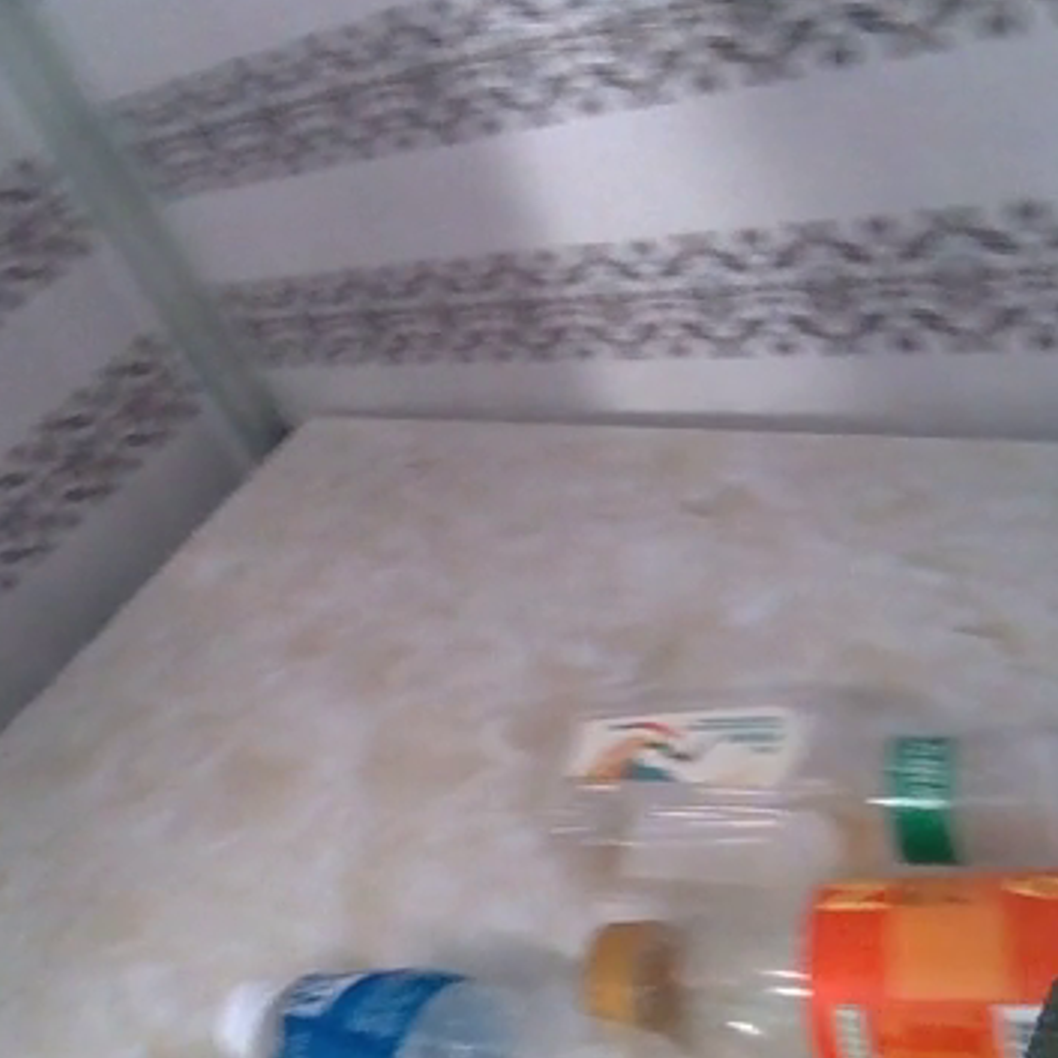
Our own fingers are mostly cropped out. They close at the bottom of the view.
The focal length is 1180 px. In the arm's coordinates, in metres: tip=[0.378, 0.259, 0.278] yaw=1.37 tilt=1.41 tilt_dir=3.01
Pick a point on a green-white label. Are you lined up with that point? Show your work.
Green-white label: at (921, 765)
Going straight down, the gripper lands: below the image
Gap right in the image ≈ 0.059 m
Gap up in the image ≈ 0.199 m
Image right, in the arm's axes = (cos(yaw), sin(yaw)) = (cos(1.37), sin(1.37)) = (0.199, 0.980)
Image up, in the arm's axes = (-sin(yaw), cos(yaw)) = (-0.980, 0.199)
Move = gap right · image right + gap up · image up = 0.059 · (0.199, 0.980) + 0.199 · (-0.980, 0.199) = (-0.183, 0.097) m
Goal = tip + move = (0.378, 0.259) + (-0.183, 0.097) = (0.195, 0.356) m
Length of the move = √((-0.183)² + 0.097²) = 0.207 m
Lined up (within 0.02 m)? 0.207 ≥ 0.02, so no
